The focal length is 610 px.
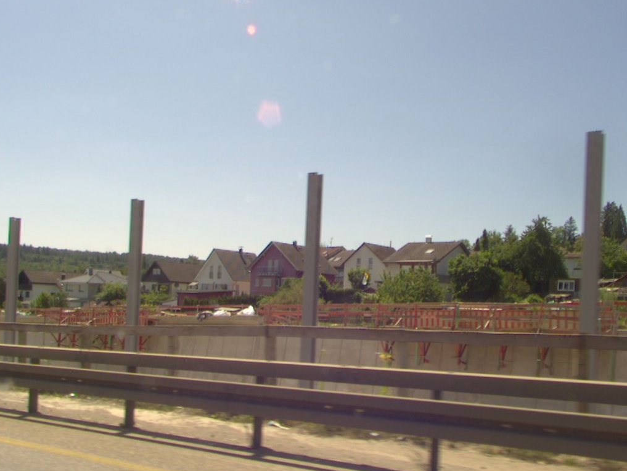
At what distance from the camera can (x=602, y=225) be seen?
921cm

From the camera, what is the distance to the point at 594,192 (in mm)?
9158

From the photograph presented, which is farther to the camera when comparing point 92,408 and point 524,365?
point 524,365

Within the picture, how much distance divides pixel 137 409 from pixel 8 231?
35.0ft

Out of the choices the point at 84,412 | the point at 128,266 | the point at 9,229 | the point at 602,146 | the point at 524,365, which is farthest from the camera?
the point at 524,365

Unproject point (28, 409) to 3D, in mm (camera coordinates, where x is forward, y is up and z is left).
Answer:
(8534, -2417, 4133)

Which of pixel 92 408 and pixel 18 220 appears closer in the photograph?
pixel 92 408

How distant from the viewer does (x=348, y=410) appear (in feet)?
109

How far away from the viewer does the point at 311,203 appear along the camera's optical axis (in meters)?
11.8

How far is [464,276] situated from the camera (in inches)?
3047

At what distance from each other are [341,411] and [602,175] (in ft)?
86.7

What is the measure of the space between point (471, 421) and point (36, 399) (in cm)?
2493

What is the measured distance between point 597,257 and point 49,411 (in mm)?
8229

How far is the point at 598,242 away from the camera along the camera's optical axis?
29.8ft

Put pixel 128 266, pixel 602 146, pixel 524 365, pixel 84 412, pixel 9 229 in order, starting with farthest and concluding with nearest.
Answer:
1. pixel 524 365
2. pixel 9 229
3. pixel 128 266
4. pixel 602 146
5. pixel 84 412

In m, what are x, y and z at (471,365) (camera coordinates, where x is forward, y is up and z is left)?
(30.34, -6.36, -8.04)

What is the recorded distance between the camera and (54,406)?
8.90 m

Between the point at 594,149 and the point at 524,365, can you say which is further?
the point at 524,365

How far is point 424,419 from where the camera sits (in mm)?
30485

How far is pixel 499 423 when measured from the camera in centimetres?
2874

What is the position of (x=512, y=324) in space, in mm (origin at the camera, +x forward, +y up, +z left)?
(29444, -4188, -9715)

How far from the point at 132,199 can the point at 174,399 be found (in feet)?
28.6

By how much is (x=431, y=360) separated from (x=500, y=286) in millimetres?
50230
